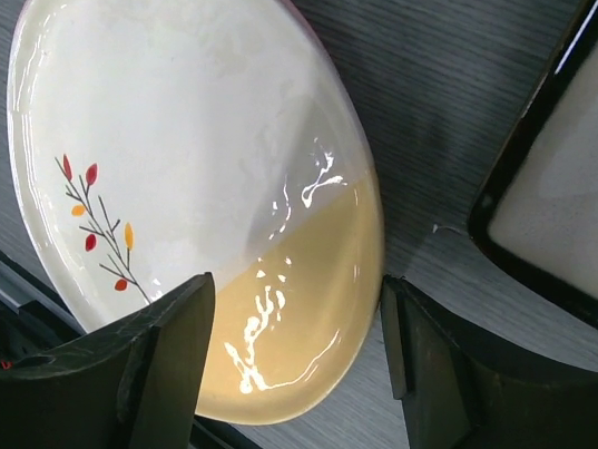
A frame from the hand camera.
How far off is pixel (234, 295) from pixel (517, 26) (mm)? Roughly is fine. 148 mm
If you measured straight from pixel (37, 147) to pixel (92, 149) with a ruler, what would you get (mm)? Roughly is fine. 42 mm
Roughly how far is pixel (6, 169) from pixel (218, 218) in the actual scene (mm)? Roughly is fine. 179 mm
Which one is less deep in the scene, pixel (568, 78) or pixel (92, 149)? Pixel (568, 78)
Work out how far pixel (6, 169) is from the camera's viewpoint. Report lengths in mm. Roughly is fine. 279 mm
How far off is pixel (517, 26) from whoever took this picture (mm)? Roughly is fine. 128 mm
